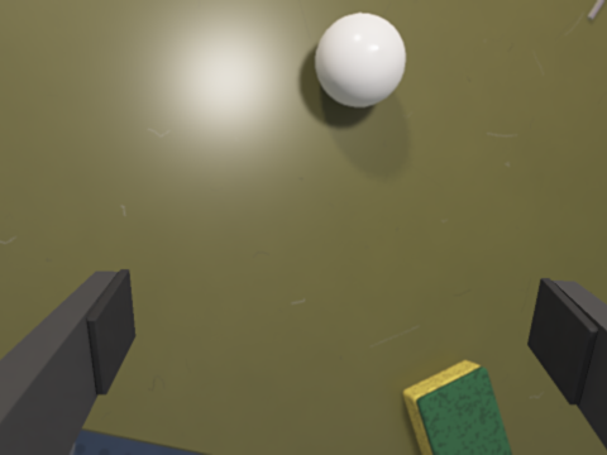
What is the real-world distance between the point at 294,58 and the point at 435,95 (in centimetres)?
11.0

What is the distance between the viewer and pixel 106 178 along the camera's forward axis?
32.8 cm

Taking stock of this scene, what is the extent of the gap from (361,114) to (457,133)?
7.8 centimetres

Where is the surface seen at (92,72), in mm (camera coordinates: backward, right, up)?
(-325, -126, 93)

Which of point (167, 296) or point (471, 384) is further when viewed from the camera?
point (471, 384)

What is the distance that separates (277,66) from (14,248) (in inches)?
7.75

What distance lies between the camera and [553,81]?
0.436 m

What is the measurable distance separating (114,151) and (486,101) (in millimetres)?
271

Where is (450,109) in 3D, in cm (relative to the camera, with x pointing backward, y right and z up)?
(-40.6, 10.8, 8.7)

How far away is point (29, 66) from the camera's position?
1.029ft

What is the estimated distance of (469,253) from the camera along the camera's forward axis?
16.22 inches

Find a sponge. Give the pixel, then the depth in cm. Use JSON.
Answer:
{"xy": [457, 413], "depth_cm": 38.1}

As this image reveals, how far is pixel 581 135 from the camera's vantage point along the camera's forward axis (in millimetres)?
446

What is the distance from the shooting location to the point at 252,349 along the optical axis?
0.358m

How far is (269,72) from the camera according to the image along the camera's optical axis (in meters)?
0.361

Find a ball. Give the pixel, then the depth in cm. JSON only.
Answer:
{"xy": [359, 60], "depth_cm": 32.3}

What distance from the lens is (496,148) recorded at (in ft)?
1.375

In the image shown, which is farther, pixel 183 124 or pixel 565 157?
pixel 565 157
